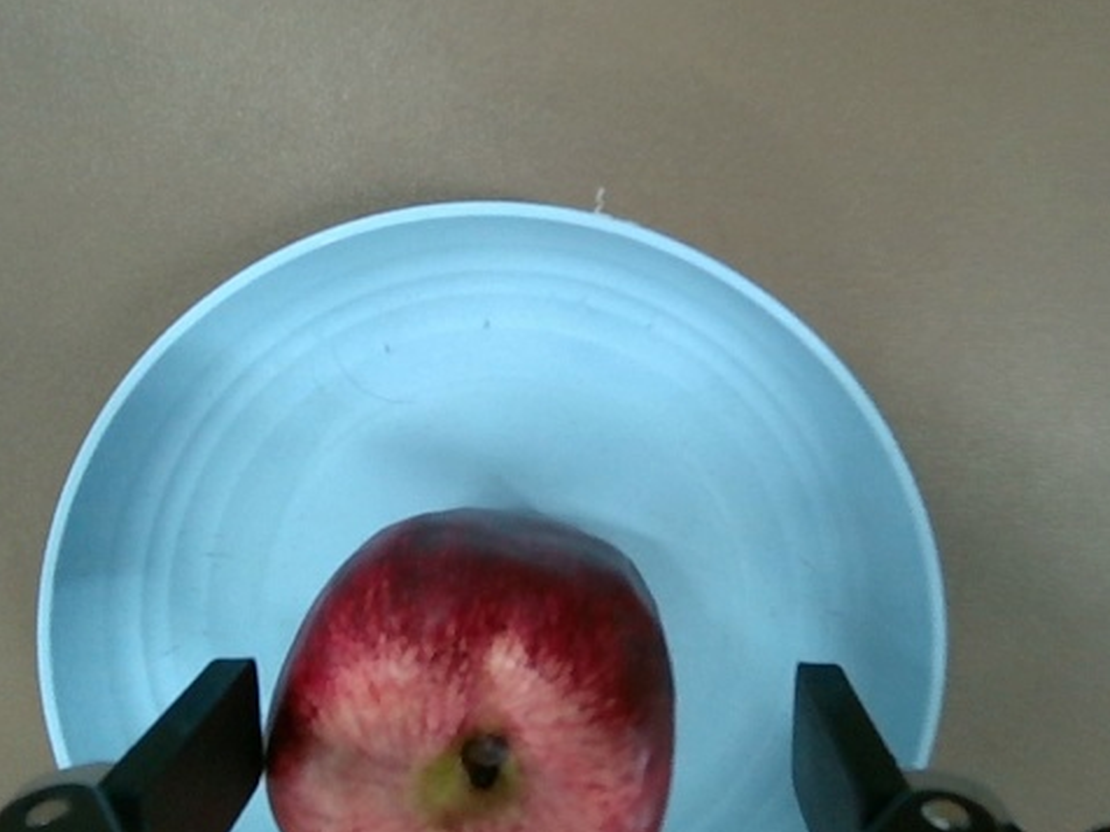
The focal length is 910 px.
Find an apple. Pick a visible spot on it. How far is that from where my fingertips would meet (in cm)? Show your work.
Where the fingertips would meet: pixel (526, 715), depth ≈ 16.4 cm
Apple: pixel (472, 714), depth ≈ 13.4 cm
Forward = object depth − fingertip depth = 13.4 − 16.4 = -3.0 cm
Right of the fingertips ≈ -0.6 cm
Down from the fingertips ≈ -1.2 cm
Straight-line distance = √(forward² + right² + down²) = √((-3.0)² + (-0.6)² + (-1.2)²) = 3.3 cm
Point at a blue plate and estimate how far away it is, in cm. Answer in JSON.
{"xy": [483, 364], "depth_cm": 21.1}
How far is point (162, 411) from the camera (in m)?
0.196
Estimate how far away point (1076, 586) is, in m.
0.226
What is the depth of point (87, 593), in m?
0.199
